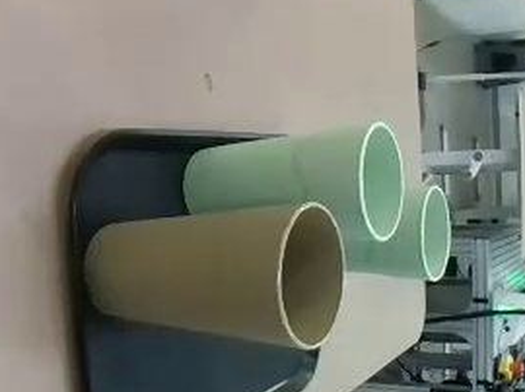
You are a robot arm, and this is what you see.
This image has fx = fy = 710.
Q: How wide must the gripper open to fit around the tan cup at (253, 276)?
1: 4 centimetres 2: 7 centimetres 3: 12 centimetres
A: 2
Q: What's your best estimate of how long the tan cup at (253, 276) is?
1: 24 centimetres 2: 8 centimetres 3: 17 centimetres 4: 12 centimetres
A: 3
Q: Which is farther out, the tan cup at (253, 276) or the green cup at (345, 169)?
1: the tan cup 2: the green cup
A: 2
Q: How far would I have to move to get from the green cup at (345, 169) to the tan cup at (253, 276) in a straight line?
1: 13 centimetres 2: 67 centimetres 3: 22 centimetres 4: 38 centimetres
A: 1
